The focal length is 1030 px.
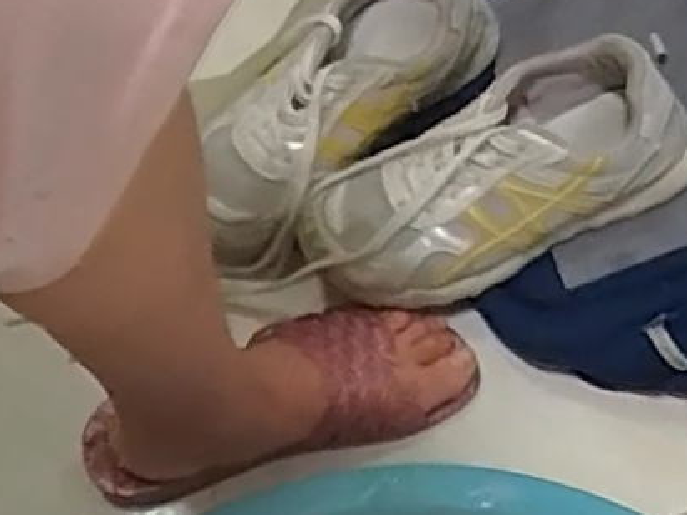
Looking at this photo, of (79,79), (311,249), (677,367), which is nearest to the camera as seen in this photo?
(79,79)

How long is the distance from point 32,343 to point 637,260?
387mm

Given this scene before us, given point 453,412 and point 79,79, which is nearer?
point 79,79

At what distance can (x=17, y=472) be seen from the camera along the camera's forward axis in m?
0.637

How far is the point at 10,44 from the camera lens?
272 millimetres

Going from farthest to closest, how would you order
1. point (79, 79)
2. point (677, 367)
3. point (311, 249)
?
point (311, 249) → point (677, 367) → point (79, 79)

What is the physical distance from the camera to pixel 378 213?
63.1cm

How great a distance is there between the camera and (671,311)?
0.591m

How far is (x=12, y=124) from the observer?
291 mm

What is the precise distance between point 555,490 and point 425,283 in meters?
0.224

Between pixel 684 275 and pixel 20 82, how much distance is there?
437mm

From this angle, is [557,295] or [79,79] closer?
[79,79]

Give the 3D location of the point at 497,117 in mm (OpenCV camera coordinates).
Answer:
(92, -83, 604)

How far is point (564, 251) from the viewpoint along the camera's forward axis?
0.644 meters

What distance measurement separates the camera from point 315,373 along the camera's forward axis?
0.594 meters

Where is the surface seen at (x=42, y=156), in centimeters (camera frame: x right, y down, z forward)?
(-8.4, -2.9, 30.5)

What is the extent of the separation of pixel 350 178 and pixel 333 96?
0.168 feet

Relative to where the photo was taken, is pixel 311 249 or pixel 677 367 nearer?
pixel 677 367

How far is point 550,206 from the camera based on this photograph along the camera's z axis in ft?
1.937

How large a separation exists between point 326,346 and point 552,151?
17.6 centimetres

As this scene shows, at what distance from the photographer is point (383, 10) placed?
708 mm

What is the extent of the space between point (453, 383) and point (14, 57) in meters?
0.412

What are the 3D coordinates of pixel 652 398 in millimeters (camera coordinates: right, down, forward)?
(198, 91, 642)
